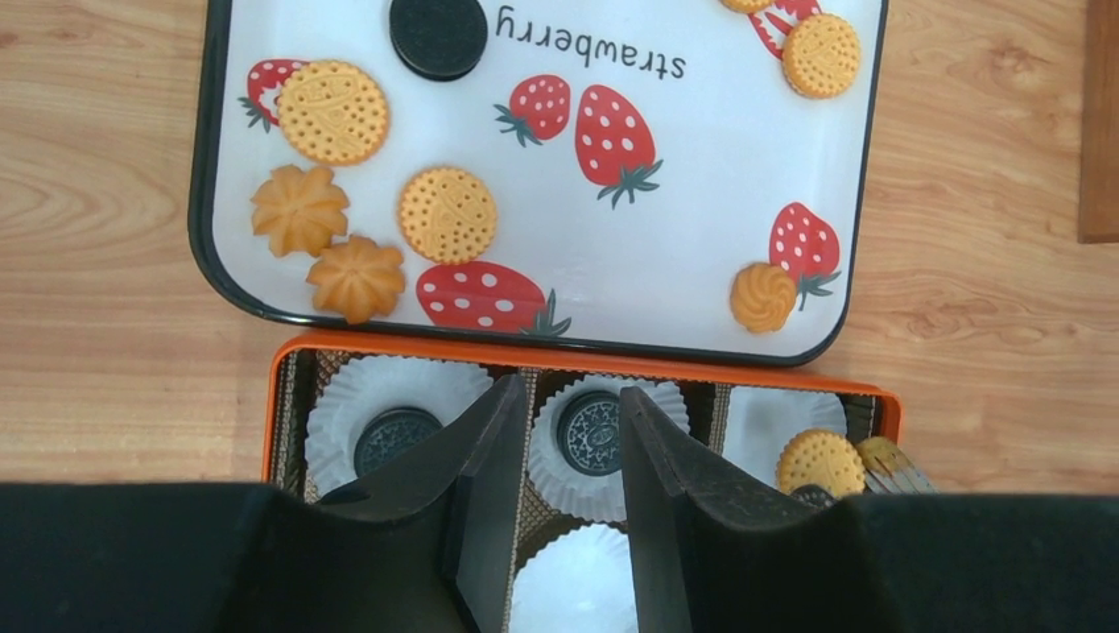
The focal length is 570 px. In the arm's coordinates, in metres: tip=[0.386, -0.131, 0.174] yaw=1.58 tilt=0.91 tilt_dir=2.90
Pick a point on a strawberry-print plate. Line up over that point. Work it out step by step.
Strawberry-print plate: pixel (669, 172)
Spot straight below the gripper: (499, 363)
Error right in the picture: about 0.104 m
Error up in the picture: about 0.104 m
Picture right, in the arm's axes = (cos(yaw), sin(yaw)) = (cos(1.58), sin(1.58)) = (-0.009, 1.000)
Picture up, in the arm's axes = (-sin(yaw), cos(yaw)) = (-1.000, -0.009)
Move = error right * picture right + error up * picture up = 0.104 * (-0.009, 1.000) + 0.104 * (-1.000, -0.009) = (-0.105, 0.103) m
Goal = tip + move = (0.386, -0.131) + (-0.105, 0.103) = (0.281, -0.028) m
Distance to move = sqrt((-0.105)^2 + 0.103^2) = 0.147 m
Already lined up (within 0.02 m)? 0.147 >= 0.02, so no
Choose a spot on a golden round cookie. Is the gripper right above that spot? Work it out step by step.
Golden round cookie: pixel (331, 104)
Spot straight below the gripper: (499, 363)
Error right in the picture: about -0.074 m
Error up in the picture: about 0.117 m
Picture right, in the arm's axes = (cos(yaw), sin(yaw)) = (cos(1.58), sin(1.58)) = (-0.009, 1.000)
Picture up, in the arm's axes = (-sin(yaw), cos(yaw)) = (-1.000, -0.009)
Move = error right * picture right + error up * picture up = -0.074 * (-0.009, 1.000) + 0.117 * (-1.000, -0.009) = (-0.116, -0.075) m
Goal = tip + move = (0.386, -0.131) + (-0.116, -0.075) = (0.270, -0.206) m
Distance to move = sqrt((-0.116)^2 + (-0.075)^2) = 0.138 m
Lined up (within 0.02 m)? 0.138 >= 0.02, so no
